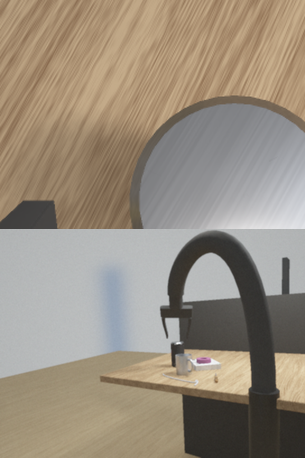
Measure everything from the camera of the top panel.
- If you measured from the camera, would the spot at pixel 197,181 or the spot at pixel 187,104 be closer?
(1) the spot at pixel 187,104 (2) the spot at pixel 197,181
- (2)
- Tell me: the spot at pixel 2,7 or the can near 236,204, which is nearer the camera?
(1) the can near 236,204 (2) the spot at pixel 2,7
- (1)
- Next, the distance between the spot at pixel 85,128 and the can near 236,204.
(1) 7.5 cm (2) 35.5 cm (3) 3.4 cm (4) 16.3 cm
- (4)
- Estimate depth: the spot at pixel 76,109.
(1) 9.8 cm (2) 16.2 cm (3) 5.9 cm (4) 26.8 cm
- (4)
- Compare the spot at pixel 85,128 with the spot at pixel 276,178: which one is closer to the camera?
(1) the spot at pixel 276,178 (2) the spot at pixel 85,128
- (1)
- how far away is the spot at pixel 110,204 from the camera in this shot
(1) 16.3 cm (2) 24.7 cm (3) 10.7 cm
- (2)
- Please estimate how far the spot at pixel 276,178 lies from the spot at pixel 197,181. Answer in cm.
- 2.4 cm
